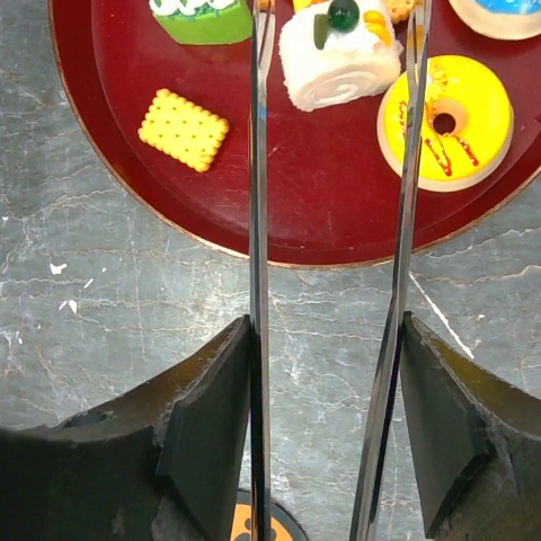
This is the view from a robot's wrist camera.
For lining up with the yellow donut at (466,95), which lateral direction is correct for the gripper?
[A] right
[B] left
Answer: [A] right
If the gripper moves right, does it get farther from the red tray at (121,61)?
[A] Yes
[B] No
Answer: [A] Yes
